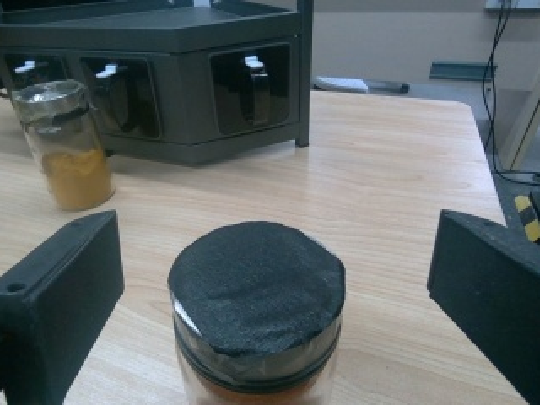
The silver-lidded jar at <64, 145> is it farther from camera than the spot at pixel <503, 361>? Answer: Yes.
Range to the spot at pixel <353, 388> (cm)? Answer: 22.3 centimetres.
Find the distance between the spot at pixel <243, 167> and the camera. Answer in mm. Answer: 459 millimetres.
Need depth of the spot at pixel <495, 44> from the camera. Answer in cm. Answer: 145.6 centimetres.
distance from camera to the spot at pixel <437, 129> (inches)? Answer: 21.5 inches.
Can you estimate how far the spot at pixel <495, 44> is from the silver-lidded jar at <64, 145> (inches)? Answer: 64.0 inches.
